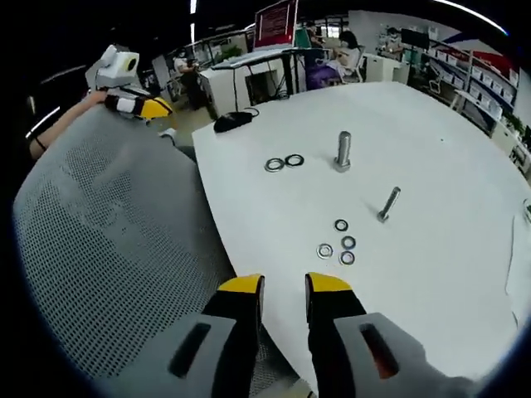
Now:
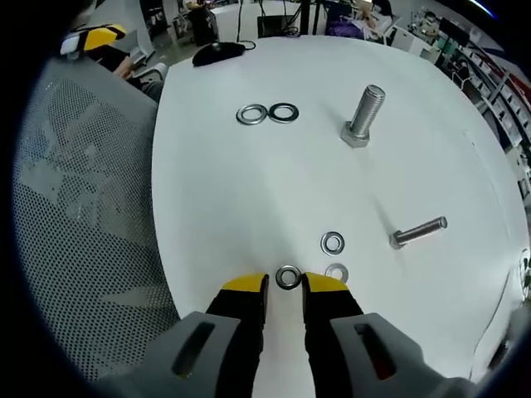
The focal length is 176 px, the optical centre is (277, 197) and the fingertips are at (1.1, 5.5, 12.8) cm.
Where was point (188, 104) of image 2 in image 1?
[224, 162]
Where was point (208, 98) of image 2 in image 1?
[238, 157]
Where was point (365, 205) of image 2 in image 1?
[355, 202]
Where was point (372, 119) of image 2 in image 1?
[348, 152]
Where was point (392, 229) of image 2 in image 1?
[377, 210]
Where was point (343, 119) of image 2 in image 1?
[332, 156]
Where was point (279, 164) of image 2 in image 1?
[298, 191]
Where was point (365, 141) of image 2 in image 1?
[348, 166]
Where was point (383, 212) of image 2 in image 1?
[368, 203]
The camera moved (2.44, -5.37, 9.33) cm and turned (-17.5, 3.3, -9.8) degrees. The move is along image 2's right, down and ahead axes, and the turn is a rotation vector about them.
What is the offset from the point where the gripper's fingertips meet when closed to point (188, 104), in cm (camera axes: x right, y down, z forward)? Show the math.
In image 1: (224, 162)
Lens distortion: too large to triangulate
Depth ≈ 20.5 cm
Right of the camera ≈ -12.8 cm
Down from the camera ≈ -13.6 cm
From the fingertips = (right, down, depth) - fingertips = (-12.8, -13.6, 20.5) - (1.1, 5.5, 12.8) = (-13.9, -19.1, 7.7) cm
Between the fingers? no
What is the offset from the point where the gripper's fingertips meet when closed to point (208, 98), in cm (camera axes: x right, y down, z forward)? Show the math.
In image 1: (238, 157)
Lens distortion: too large to triangulate
Depth ≈ 20.6 cm
Right of the camera ≈ -9.7 cm
Down from the camera ≈ -14.1 cm
From the fingertips = (right, down, depth) - fingertips = (-9.7, -14.1, 20.6) - (1.1, 5.5, 12.8) = (-10.8, -19.6, 7.8) cm
Between the fingers? no
